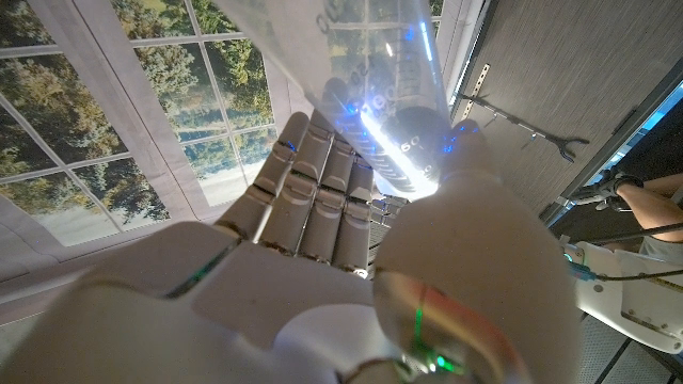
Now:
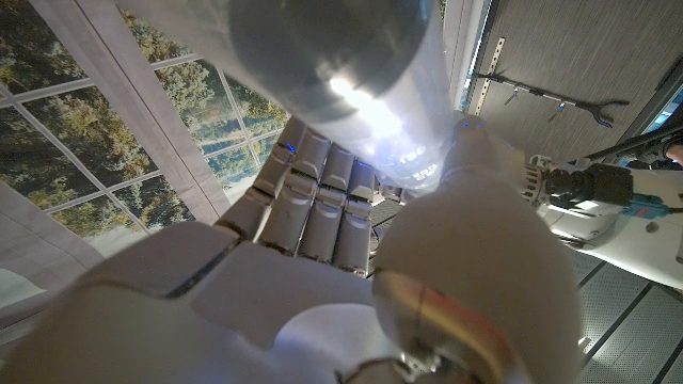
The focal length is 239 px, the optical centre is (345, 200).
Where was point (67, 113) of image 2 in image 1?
[27, 79]
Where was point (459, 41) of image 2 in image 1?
[447, 64]
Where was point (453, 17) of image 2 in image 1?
[443, 41]
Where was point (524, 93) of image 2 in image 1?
[502, 119]
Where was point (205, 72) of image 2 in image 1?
[190, 57]
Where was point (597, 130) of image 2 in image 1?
[561, 163]
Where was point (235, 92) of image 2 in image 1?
[220, 82]
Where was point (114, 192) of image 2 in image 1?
[74, 170]
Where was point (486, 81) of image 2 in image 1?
[469, 103]
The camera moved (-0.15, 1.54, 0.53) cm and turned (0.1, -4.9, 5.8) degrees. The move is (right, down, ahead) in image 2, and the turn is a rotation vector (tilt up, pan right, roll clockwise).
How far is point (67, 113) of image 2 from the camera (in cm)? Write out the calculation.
In image 1: (27, 79)
Lens distortion: small, but non-square pixels can throw off triangulation
Estimated depth ≈ 44.7 cm
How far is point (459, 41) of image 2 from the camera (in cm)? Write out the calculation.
In image 1: (447, 64)
Lens distortion: small, but non-square pixels can throw off triangulation
Estimated depth ≈ 75.2 cm
